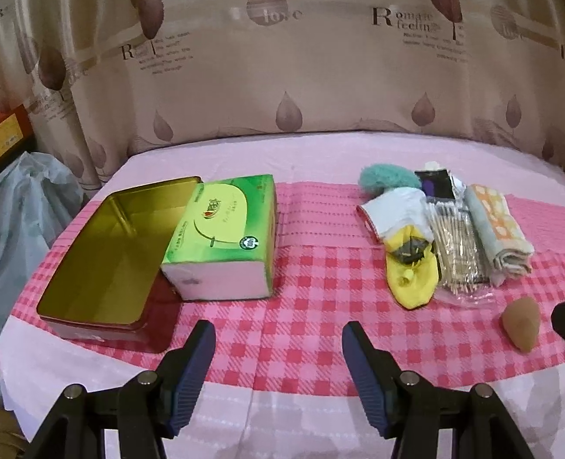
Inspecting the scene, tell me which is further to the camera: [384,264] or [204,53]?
[204,53]

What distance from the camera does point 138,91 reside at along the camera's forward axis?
0.528 meters

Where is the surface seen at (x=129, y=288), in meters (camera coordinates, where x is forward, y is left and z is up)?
(0.289, 0.191, -0.070)

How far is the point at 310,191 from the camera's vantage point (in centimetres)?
38.1

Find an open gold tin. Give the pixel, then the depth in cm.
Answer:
(108, 253), 34.0 cm

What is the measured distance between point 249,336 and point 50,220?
83.4cm

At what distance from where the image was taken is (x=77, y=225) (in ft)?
1.342

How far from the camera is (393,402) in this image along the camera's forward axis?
0.061 metres

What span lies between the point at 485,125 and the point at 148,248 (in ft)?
2.335

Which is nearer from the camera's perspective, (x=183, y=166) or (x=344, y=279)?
(x=344, y=279)

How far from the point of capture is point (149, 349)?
213 millimetres

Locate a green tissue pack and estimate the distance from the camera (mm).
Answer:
(224,238), 233 mm

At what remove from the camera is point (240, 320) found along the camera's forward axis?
9.46 inches

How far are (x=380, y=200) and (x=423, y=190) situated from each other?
0.213 ft

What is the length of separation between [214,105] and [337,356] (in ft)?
1.841

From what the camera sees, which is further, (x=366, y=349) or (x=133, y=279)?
(x=133, y=279)

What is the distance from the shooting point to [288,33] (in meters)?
0.432

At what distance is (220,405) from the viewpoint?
17.6 centimetres

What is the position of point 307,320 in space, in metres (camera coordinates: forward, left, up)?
(0.232, -0.023, -0.082)
